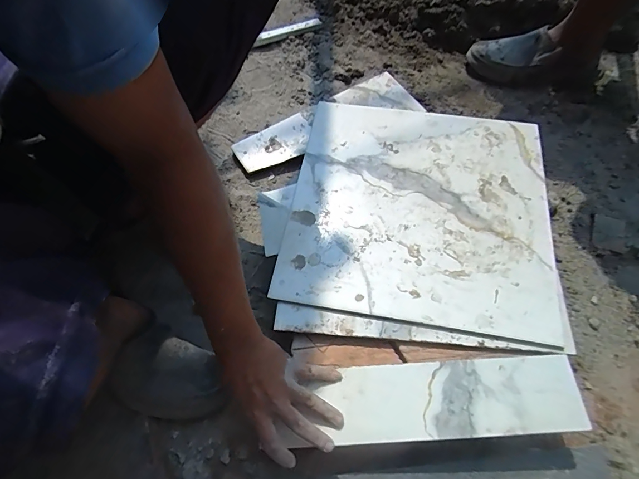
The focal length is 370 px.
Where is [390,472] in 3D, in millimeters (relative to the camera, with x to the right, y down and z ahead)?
(92, 302, 485)

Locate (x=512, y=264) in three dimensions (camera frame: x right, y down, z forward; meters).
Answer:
(0.281, 0.036, 0.544)

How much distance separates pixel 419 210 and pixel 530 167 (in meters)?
0.215

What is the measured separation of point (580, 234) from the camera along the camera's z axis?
2.248 ft

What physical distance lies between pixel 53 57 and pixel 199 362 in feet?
1.348

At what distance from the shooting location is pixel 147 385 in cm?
49.7

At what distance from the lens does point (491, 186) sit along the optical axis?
613 millimetres

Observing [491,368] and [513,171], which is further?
[513,171]

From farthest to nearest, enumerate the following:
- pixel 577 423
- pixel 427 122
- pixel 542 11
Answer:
pixel 542 11
pixel 427 122
pixel 577 423

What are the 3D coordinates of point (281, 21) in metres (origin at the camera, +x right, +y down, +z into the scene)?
(-0.103, -0.591, 1.014)

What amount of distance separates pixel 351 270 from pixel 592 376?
393 mm

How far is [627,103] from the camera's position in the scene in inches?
31.41

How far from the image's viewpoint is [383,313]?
51.8cm

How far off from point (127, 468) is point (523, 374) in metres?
0.518

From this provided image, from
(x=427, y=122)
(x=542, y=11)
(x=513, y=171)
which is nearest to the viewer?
(x=513, y=171)

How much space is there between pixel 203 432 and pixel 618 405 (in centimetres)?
59.3

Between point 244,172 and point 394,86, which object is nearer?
point 244,172

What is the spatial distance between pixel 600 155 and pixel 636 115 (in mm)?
132

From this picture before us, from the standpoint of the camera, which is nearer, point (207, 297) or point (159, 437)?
point (207, 297)

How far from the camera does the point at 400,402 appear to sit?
1.546ft

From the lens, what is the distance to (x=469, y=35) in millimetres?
909

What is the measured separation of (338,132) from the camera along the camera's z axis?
678mm

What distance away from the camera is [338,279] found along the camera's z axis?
0.541 meters
